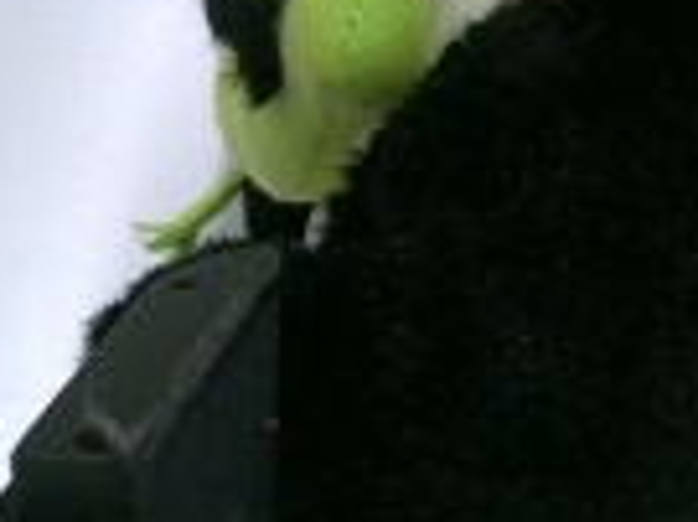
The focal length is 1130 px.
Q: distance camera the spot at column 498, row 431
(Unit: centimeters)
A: About 9.1 cm
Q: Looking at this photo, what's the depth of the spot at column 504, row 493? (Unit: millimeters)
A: About 91 mm
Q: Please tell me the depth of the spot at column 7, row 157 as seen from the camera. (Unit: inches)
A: About 10.5 in
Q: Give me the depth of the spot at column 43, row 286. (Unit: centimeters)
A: About 25.4 cm
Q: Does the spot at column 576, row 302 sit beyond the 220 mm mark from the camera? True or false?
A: False
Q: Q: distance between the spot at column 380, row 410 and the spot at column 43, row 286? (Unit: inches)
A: About 6.9 in
